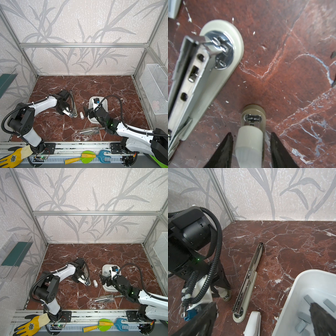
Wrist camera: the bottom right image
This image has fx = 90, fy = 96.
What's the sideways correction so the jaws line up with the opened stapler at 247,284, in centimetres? 4.4 cm left to line up with the opened stapler at 247,284.
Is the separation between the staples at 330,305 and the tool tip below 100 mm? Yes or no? No.
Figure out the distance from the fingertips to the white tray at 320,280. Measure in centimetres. My estimate: 20.6 cm.
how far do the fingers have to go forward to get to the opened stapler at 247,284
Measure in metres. Close to 0.167 m.
